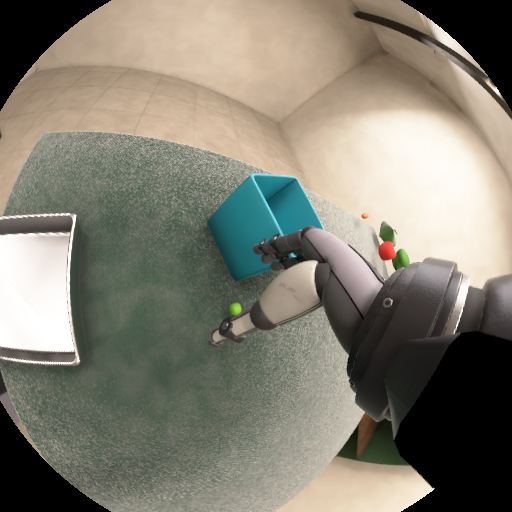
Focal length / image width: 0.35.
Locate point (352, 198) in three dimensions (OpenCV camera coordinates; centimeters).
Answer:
(134.6, -80.2, 213.1)

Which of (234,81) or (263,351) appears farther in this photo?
(234,81)

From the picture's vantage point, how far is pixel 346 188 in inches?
86.05

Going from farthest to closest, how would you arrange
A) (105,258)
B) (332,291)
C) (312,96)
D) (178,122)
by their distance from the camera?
(312,96) → (178,122) → (105,258) → (332,291)

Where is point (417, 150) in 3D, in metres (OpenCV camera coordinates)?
(2.062, -1.347, 1.288)

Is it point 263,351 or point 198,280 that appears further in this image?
point 263,351

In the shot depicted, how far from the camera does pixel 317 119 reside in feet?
7.828

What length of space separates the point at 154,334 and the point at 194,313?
71mm

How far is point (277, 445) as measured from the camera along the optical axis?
0.758ft

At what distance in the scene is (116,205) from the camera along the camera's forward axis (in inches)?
8.38

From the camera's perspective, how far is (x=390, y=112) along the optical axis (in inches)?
55.59

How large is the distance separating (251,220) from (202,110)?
94.44 inches

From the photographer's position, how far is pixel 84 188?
0.578 ft

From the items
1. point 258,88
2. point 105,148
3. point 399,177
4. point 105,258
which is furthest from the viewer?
point 258,88

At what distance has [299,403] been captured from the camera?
31.0 centimetres

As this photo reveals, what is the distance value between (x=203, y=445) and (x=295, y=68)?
3.948 meters

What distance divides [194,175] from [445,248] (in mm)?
2452

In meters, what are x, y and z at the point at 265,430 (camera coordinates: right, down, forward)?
(0.019, 0.356, 0.236)

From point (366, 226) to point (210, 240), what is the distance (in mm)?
1368

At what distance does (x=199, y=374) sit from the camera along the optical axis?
0.719 feet

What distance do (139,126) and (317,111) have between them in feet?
9.659

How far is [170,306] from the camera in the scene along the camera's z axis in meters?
0.231
